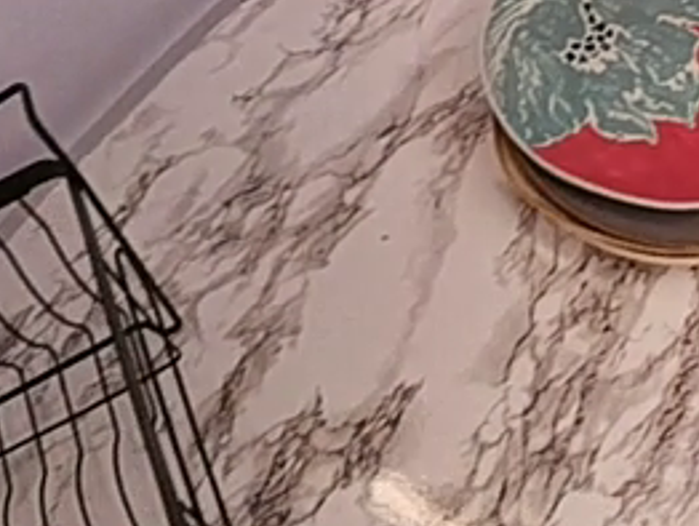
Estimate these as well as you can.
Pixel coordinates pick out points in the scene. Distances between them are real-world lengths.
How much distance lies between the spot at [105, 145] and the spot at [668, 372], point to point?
about 42.8 cm

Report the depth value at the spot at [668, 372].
about 45.0 cm

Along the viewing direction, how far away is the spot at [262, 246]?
about 56.3 cm

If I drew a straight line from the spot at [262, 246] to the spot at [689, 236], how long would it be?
about 26.1 cm

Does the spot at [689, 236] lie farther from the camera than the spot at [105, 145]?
no

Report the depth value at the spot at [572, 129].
about 48.2 cm

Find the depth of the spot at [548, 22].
about 52.0 cm

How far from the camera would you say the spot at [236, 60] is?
about 65.6 cm

